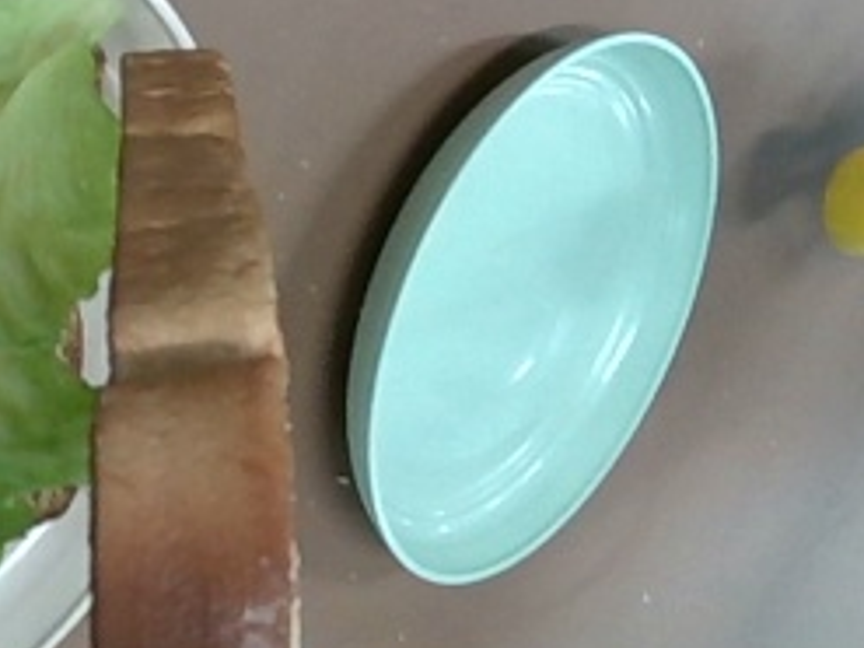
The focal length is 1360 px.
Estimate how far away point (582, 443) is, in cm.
54.3
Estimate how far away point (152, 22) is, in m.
0.298
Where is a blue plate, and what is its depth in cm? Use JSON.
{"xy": [536, 278], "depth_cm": 49.6}
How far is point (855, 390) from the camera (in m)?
0.866
